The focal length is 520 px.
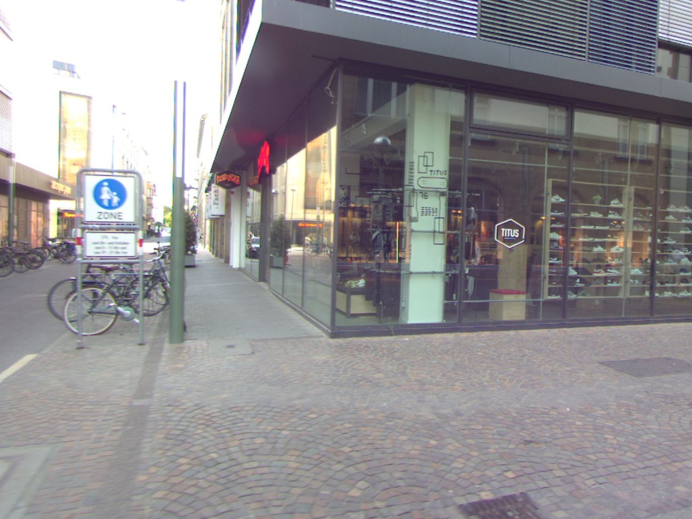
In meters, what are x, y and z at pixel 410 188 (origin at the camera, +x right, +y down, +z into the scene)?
(1.04, -1.09, 8.20)

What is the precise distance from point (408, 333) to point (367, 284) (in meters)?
1.36

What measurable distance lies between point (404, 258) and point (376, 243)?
0.51m

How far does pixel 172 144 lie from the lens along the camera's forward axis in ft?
23.0

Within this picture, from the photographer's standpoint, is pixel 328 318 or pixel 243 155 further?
pixel 243 155

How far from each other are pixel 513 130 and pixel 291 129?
6.35 metres

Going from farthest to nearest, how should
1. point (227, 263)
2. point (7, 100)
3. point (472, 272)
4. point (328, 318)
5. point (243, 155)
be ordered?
point (7, 100) > point (227, 263) > point (243, 155) > point (472, 272) > point (328, 318)

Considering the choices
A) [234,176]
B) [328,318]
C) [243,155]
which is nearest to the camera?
[328,318]

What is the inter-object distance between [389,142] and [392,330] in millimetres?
6310

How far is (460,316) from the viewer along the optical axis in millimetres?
8242

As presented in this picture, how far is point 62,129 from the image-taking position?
63.2 metres

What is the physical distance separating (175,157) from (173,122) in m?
0.43

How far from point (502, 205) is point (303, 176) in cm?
1264

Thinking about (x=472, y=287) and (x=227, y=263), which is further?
(x=227, y=263)

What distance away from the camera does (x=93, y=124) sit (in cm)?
6499

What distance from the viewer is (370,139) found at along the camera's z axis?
41.8ft

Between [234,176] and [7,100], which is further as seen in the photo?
[7,100]

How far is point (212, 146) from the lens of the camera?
55.1ft

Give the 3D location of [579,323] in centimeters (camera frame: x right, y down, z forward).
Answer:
(403, 107, 860)

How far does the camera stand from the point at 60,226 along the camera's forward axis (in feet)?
22.4

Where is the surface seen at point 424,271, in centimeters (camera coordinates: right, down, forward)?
(127, 18, 835)

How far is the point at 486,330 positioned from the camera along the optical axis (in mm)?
7949

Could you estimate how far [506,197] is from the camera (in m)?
19.7
